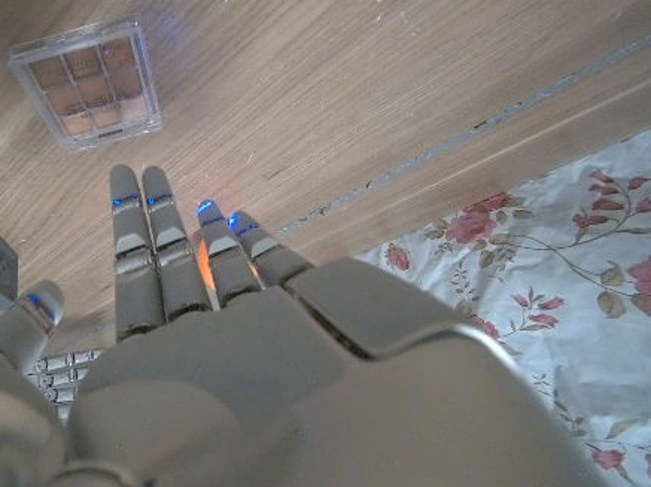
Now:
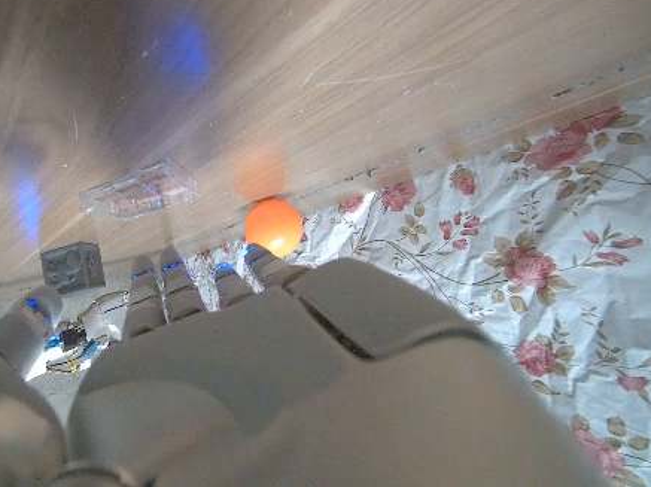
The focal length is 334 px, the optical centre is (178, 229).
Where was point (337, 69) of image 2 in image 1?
out of view
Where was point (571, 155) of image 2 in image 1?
[481, 230]
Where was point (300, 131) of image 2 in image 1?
[278, 45]
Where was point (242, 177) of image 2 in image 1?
[206, 142]
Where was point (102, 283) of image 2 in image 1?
[11, 293]
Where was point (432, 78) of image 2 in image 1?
out of view
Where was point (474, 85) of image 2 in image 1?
[428, 48]
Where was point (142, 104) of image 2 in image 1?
out of view
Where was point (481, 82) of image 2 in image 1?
[434, 45]
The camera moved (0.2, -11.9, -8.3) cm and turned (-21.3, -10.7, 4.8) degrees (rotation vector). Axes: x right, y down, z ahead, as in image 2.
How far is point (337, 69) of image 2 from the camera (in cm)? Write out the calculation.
Match in image 1: out of view, so can't triangulate
Estimated depth ≈ 15.7 cm
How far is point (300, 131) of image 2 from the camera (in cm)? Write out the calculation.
Match in image 1: (278, 45)
Lens distortion: small, but non-square pixels can throw off triangulation
Estimated depth ≈ 22.6 cm
